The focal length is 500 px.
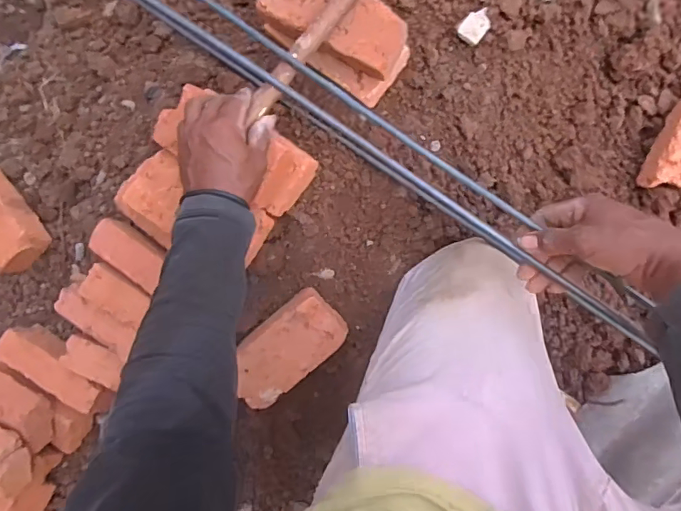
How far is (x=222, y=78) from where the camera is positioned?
61.8cm

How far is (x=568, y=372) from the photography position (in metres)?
0.69

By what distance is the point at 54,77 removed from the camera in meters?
0.75

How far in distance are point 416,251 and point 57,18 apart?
2.074 feet

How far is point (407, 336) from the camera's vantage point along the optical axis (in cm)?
52.2

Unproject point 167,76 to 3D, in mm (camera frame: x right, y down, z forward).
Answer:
(-224, -231, 656)

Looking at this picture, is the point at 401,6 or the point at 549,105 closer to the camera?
the point at 401,6

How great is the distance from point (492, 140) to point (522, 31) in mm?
126

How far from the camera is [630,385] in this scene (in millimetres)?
672

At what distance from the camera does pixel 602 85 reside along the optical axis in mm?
640

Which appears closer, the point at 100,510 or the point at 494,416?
the point at 100,510

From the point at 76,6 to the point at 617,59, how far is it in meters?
0.76

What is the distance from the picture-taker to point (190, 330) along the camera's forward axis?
38.8cm

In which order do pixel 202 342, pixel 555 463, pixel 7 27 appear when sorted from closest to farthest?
pixel 202 342, pixel 555 463, pixel 7 27

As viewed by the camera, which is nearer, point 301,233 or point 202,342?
point 202,342

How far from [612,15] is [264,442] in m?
0.72

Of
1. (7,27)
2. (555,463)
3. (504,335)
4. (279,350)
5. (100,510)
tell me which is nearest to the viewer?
(100,510)

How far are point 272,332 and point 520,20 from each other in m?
0.47

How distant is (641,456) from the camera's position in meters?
0.66

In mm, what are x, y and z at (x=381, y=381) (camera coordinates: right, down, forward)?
(42, 130, 510)

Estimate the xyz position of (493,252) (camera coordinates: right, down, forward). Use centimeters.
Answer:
(17.5, -0.3, 56.9)

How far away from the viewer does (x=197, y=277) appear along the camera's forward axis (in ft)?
1.36

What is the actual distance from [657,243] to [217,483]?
0.38 meters
